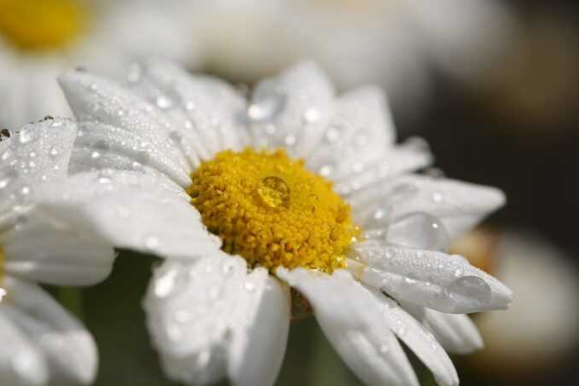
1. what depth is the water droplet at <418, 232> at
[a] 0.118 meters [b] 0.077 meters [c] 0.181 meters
[a]
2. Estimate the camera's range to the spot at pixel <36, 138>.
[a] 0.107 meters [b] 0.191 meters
[a]
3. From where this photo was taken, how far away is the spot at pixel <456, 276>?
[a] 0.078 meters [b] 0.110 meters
[b]
